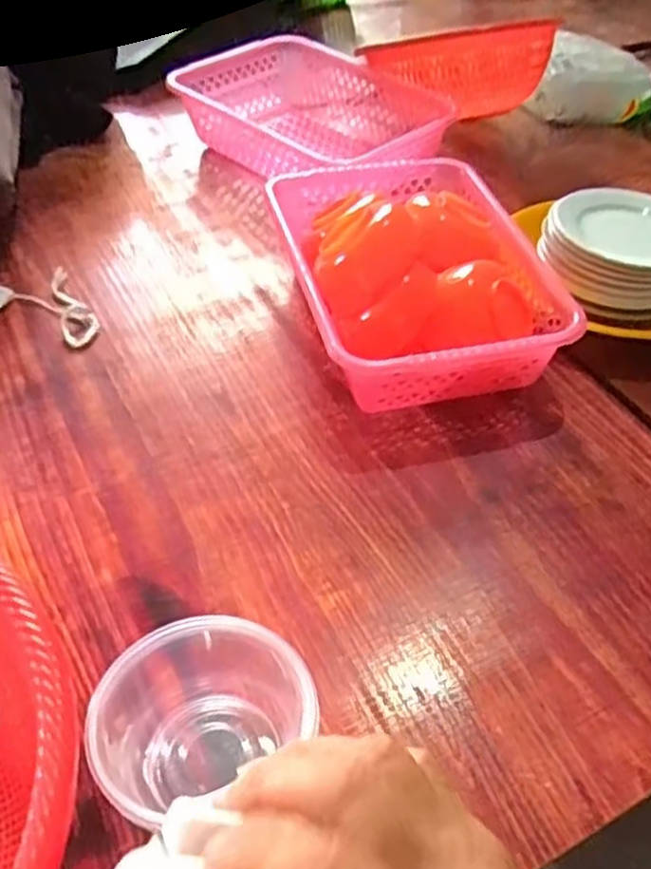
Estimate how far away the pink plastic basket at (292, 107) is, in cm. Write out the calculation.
Opposite edges: (194, 130), (444, 97)
True span ≈ 30.4 cm
Span in pixels = √((444 - 194)² + (130 - 97)²) = 252 px
Focal length ≈ 750 px
Distance from the camera = focal length × true span / span in pixels = 750 × 30.4 / 252 = 90.5 cm
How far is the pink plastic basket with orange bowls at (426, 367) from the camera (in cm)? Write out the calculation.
Opposite edges: (391, 161), (475, 394)
True span ≈ 22.7 cm
Span in pixels = √((475 - 391)² + (394 - 161)²) = 248 px
Distance from the camera = focal length × true span / span in pixels = 750 × 22.7 / 248 = 68.6 cm
